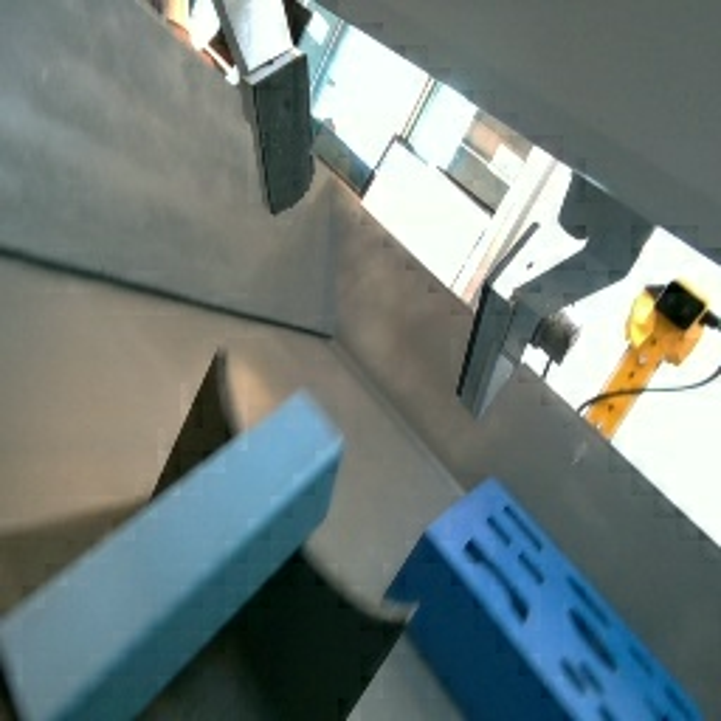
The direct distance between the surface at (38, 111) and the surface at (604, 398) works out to 631 millimetres.
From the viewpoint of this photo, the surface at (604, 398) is 568 millimetres away.
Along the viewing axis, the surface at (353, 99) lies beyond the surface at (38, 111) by 3754 millimetres.
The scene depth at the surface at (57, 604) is 113 millimetres.
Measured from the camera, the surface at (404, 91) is 3881 millimetres away.
